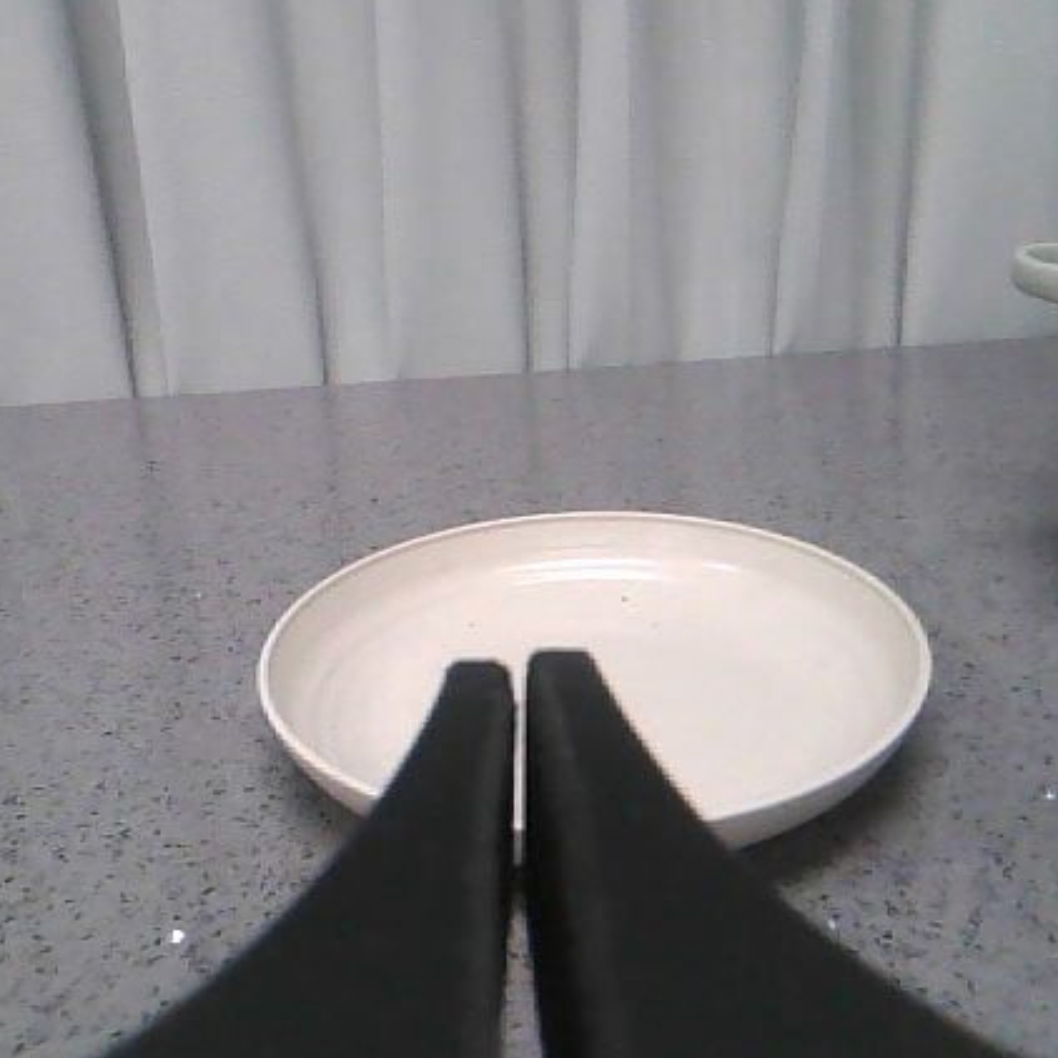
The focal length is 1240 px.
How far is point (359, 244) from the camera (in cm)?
77.8
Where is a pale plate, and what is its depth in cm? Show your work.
Pixel: (768, 665)
Edge pixels: (266, 641), (923, 698)
Apparent size = √((923 − 266)² + (698 − 641)²) = 659 px
True size ≈ 19.4 cm
Distance = focal length × true size ÷ apparent size = 1240 × 19.4 ÷ 659 = 36.5 cm
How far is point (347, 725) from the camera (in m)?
0.37
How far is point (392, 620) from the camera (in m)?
0.42
